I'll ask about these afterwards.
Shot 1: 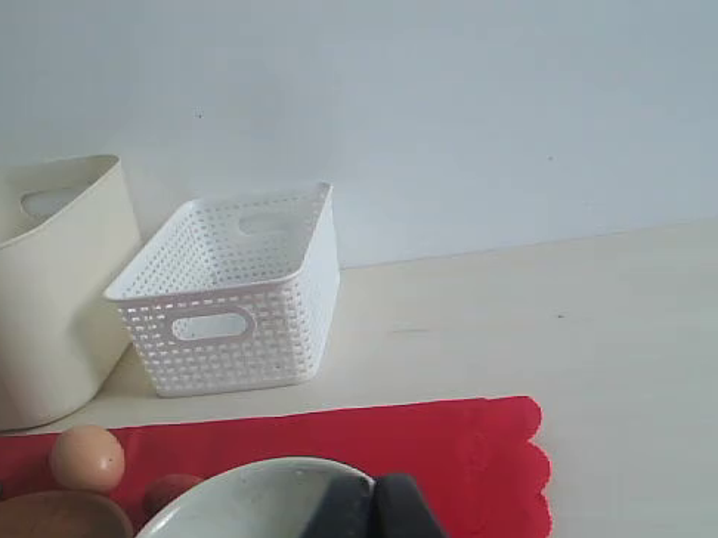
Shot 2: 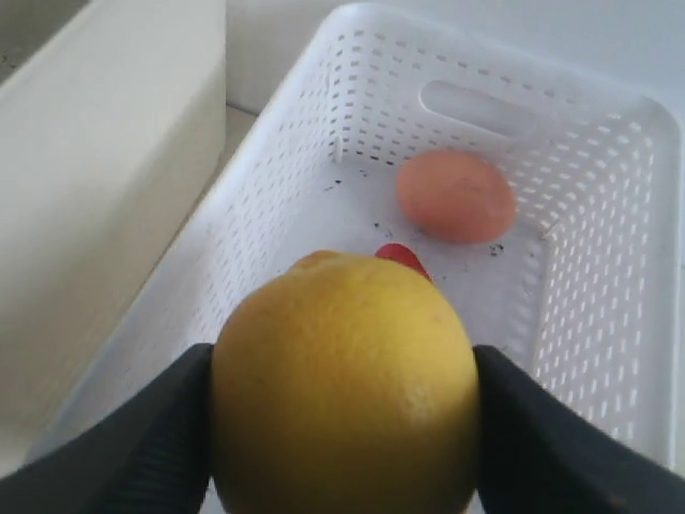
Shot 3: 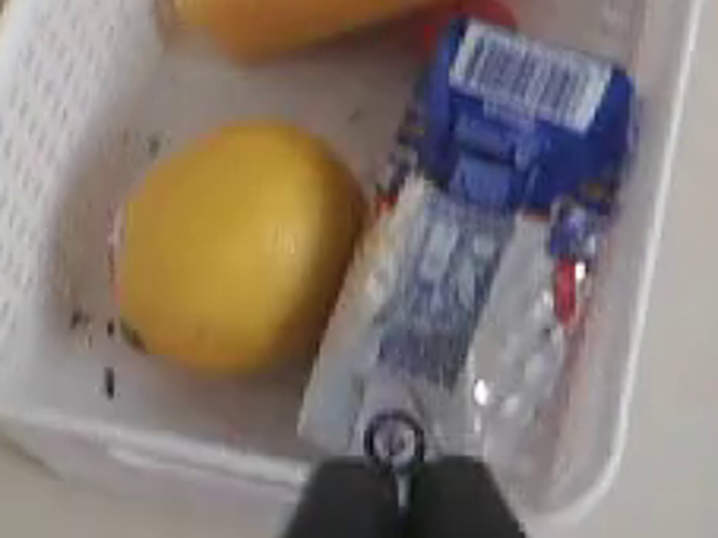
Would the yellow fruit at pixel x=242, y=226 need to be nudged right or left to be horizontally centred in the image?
right
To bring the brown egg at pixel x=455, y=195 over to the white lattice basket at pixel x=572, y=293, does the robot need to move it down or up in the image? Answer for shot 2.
down
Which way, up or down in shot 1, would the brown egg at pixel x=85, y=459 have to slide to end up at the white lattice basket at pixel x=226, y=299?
up
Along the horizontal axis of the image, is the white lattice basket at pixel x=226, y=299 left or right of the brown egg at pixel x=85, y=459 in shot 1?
right
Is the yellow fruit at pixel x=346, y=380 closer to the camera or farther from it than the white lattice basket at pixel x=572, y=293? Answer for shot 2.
closer
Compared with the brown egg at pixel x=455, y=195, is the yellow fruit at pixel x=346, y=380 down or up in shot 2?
down
